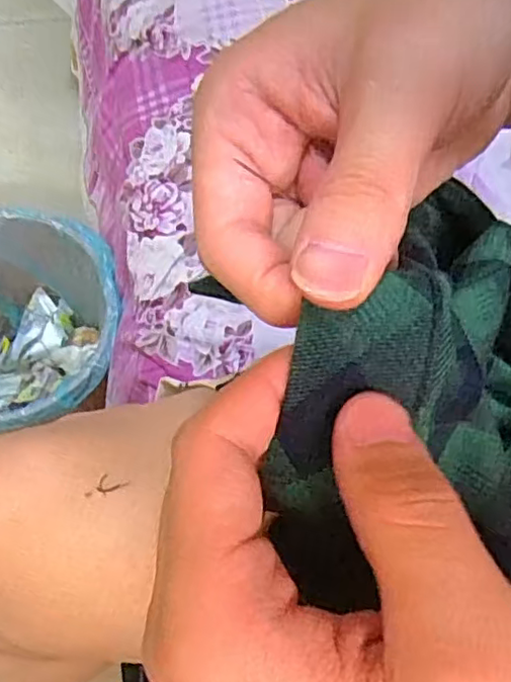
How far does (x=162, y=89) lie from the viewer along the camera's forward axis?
22.93 inches

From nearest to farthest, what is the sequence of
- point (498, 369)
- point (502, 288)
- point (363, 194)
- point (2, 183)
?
1. point (363, 194)
2. point (502, 288)
3. point (498, 369)
4. point (2, 183)

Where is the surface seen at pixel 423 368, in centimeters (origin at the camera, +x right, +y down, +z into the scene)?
(3.8, 0.6, 14.1)

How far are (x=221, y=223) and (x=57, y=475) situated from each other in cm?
13.7

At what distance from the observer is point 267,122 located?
0.516ft

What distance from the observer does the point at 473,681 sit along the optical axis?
0.10 meters

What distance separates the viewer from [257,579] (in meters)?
0.11

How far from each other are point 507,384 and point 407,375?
0.439ft

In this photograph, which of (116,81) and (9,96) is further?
(9,96)

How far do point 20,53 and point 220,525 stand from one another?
1189 mm

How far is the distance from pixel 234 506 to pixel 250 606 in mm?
19

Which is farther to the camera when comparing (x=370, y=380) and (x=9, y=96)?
(x=9, y=96)

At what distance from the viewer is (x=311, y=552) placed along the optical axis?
161 mm

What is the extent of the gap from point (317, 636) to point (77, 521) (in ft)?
0.49

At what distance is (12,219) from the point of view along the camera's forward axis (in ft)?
2.29

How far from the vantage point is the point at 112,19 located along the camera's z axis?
2.069ft

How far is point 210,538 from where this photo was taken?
11.4 centimetres

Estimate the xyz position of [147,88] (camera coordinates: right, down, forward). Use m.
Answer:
(-0.103, -0.238, 0.589)

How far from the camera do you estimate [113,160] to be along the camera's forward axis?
2.104 feet

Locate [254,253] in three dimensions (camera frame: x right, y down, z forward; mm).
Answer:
(0, -21, 152)

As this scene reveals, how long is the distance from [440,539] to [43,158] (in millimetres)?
1071

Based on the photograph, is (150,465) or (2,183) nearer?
(150,465)

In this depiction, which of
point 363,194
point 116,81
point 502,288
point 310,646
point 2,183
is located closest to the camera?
point 310,646
